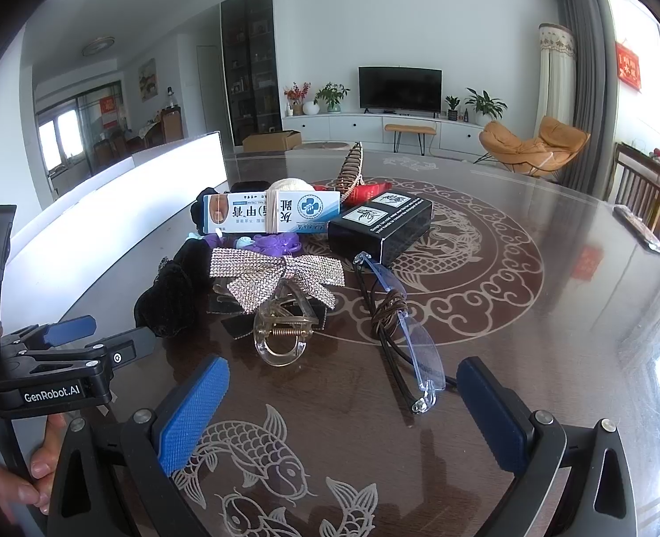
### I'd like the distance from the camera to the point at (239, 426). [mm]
124

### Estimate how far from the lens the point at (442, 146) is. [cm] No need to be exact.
228

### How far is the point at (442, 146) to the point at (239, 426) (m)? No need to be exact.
2.75

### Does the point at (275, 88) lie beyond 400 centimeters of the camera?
No

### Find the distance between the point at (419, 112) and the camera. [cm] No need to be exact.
233

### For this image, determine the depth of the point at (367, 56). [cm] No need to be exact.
213

